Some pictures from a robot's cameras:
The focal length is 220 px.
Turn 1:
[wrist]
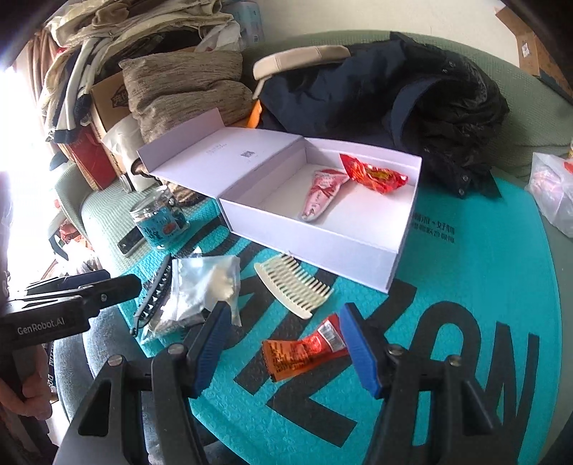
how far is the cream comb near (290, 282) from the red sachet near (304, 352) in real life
0.083 m

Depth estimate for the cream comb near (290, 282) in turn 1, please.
0.237 m

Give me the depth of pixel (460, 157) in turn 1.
0.281 m

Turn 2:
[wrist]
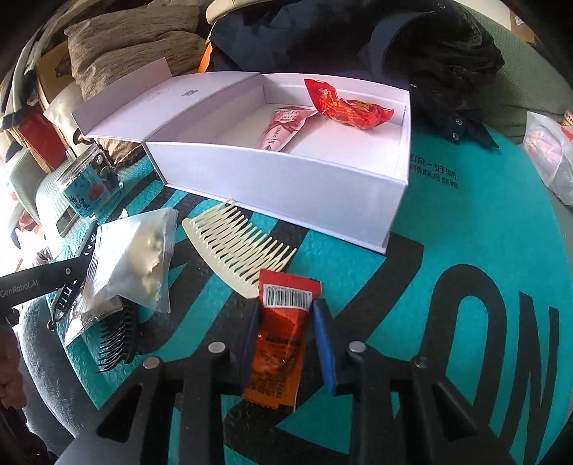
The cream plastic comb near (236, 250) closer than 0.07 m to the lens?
no

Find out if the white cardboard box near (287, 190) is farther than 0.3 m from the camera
no

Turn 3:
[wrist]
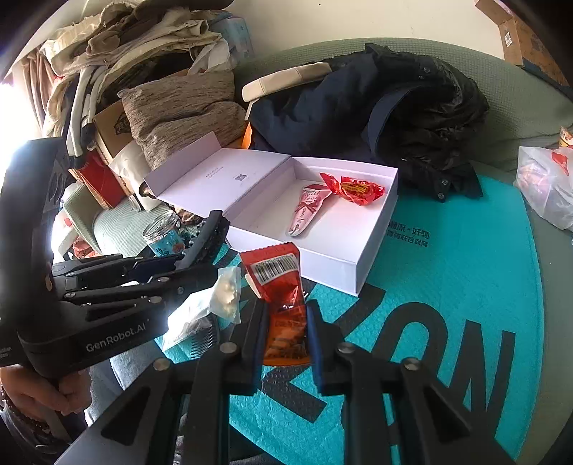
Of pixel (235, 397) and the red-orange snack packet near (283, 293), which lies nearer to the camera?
the red-orange snack packet near (283, 293)

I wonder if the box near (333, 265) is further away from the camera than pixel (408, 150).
no

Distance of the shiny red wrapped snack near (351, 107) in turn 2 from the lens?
0.193 m

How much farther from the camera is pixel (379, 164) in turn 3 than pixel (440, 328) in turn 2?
0.234 m

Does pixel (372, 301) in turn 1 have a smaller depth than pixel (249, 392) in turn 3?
no

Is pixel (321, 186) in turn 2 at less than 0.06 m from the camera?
no

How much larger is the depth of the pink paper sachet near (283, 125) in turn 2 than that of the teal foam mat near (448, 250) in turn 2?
0.094 m

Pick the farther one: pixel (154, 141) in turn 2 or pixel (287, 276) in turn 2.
pixel (154, 141) in turn 2

